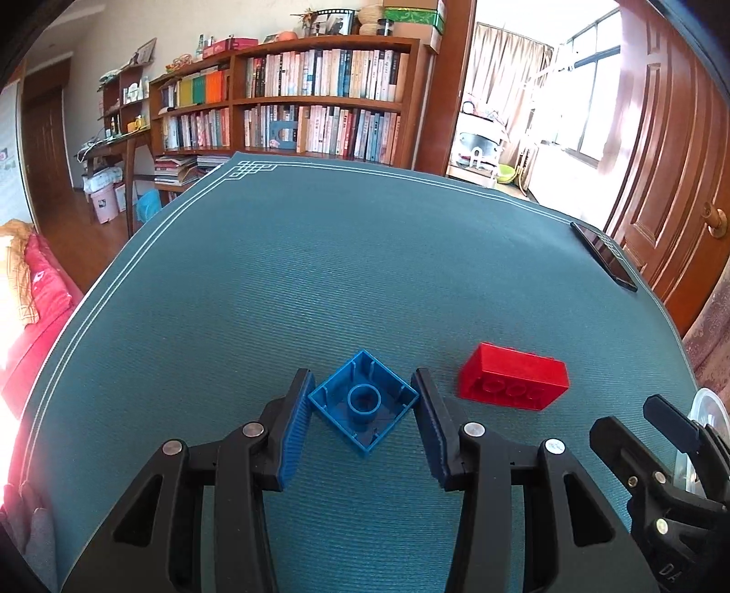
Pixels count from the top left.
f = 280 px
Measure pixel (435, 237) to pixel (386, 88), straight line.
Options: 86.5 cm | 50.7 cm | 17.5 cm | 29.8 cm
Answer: 86.5 cm
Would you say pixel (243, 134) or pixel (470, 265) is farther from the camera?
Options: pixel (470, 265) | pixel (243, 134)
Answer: pixel (243, 134)
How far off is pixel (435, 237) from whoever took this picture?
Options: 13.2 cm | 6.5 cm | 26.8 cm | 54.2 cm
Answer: 26.8 cm
